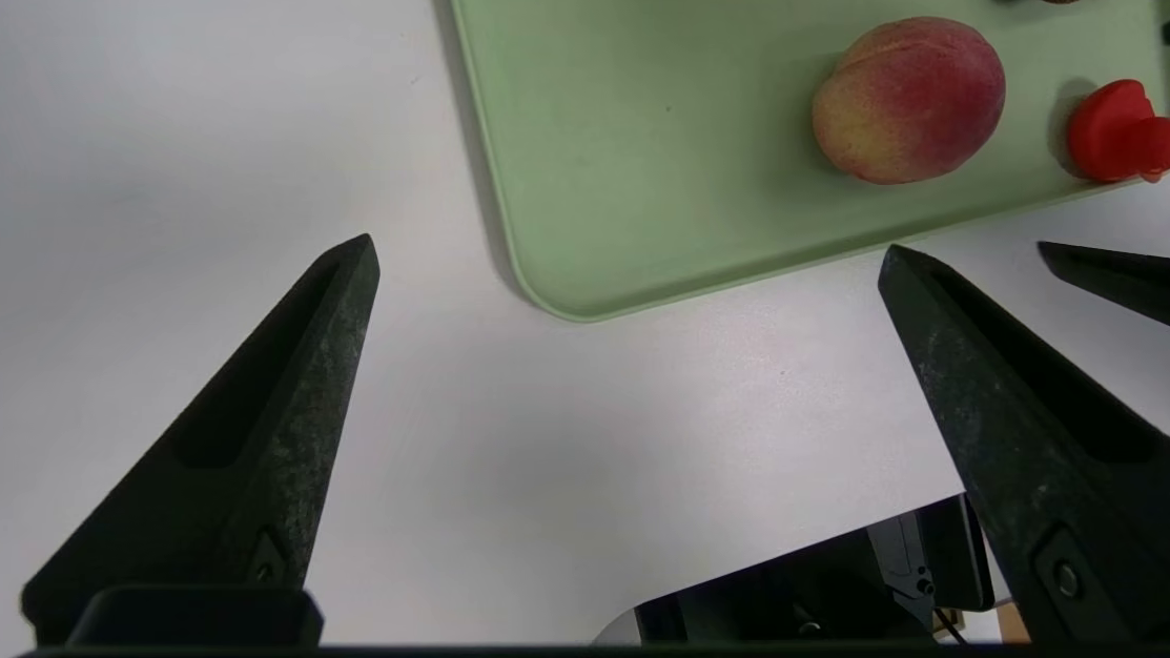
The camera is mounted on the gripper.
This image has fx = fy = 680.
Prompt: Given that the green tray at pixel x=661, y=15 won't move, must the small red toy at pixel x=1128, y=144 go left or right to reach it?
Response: left

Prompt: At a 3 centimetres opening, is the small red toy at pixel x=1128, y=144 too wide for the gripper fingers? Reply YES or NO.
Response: YES

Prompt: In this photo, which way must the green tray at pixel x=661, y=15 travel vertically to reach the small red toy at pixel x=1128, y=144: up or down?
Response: down

